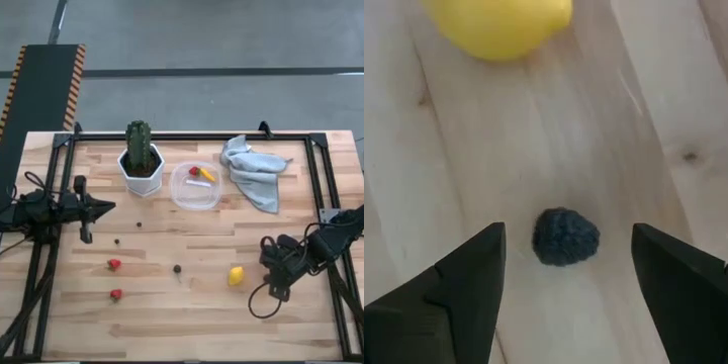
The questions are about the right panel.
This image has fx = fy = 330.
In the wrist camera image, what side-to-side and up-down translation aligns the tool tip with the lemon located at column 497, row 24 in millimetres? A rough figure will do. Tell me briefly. 27 millimetres left and 67 millimetres up, then it's aligned.
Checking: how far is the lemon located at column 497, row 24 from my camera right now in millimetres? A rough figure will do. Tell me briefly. 117 millimetres or so.
